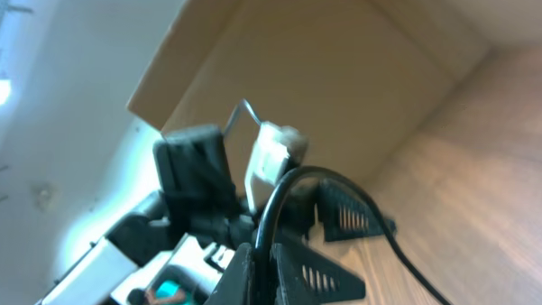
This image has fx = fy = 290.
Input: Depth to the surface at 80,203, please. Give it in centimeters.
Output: 276.6 centimeters
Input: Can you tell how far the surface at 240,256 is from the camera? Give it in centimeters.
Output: 8.1 centimeters
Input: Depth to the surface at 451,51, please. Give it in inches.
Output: 30.4 inches
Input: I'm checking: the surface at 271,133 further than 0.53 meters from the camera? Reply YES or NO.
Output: NO
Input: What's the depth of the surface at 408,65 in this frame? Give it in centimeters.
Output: 79.6 centimeters
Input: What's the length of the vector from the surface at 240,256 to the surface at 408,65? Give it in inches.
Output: 33.6 inches
